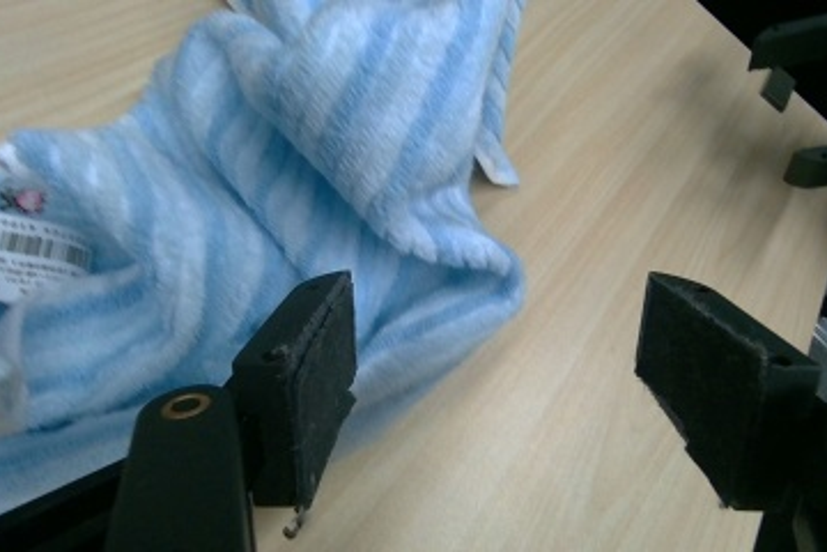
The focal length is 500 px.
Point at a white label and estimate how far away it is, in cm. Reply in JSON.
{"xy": [19, 244], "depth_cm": 13.2}
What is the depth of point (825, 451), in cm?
6.3
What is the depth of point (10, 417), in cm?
12.5
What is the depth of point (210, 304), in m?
0.14
